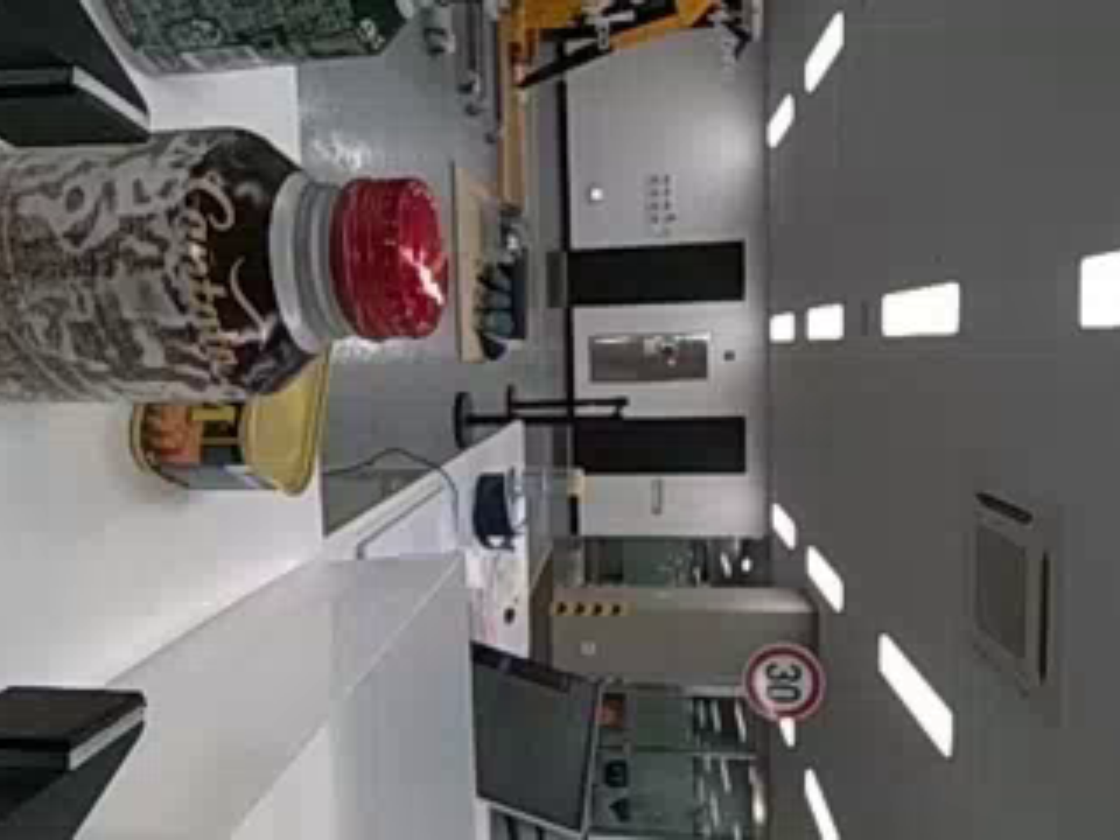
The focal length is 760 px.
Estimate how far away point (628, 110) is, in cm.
1022.0
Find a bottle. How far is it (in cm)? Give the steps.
Pixel: (148, 271)
Edges: (161, 134), (161, 400)
Size in the image = 400 - 134 = 266 px
Physical size ~ 6.0 cm
Distance from the camera = focal length * physical size / size in the image = 760 * 6.0 / 266 = 17.1 cm
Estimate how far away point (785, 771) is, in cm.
892.4
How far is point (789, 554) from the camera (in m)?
8.907
